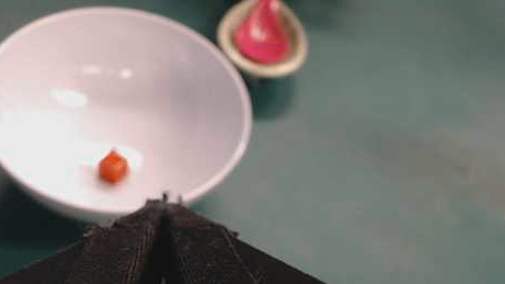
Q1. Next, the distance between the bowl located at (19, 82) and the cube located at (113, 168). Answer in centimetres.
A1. 5.5 cm

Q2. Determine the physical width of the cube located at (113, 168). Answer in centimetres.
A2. 1.4 cm

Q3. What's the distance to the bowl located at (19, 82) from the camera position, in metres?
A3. 0.300 m

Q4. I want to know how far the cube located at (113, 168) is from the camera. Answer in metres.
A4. 0.297 m

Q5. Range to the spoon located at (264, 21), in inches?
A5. 14.3 in

